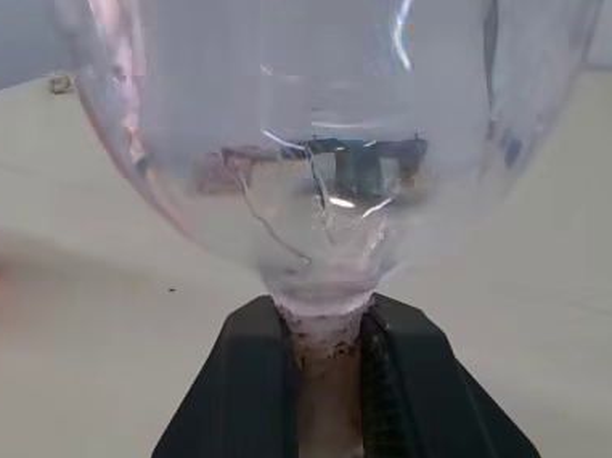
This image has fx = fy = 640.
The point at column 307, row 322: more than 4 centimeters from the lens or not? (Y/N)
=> Y
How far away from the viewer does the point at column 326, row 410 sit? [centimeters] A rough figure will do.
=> 9 centimeters
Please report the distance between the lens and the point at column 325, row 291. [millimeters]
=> 85 millimeters
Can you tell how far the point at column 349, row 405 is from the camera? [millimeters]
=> 86 millimeters
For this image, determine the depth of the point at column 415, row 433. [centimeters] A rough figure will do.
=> 7 centimeters
